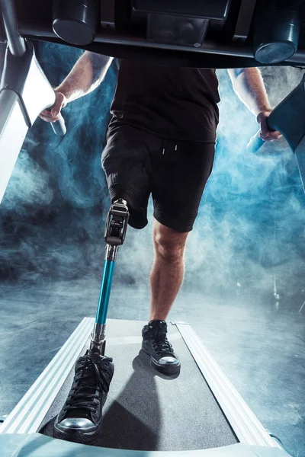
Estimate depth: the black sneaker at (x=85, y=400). approx. 100.5 cm
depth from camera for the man approx. 138.1 cm
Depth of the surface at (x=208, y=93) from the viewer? approx. 142.7 cm
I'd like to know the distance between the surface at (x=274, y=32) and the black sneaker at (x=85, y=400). approx. 88.9 cm
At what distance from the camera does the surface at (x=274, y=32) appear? approx. 77.1 cm
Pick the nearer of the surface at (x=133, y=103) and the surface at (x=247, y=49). the surface at (x=247, y=49)
